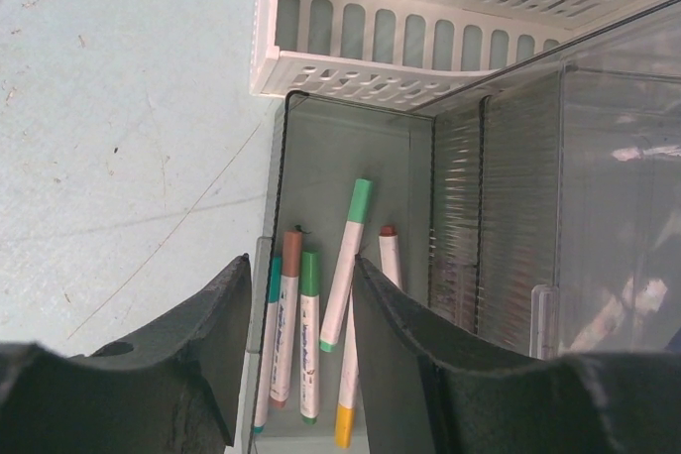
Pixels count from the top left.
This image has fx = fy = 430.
If this photo were flipped upside down, would the yellow cap @ (344,413) appear below the green cap @ (362,191)?
no

Trimming the image upward from its lower edge, which of the green cap @ (362,191) or the yellow cap @ (344,413) is the first to be trimmed off?
the yellow cap

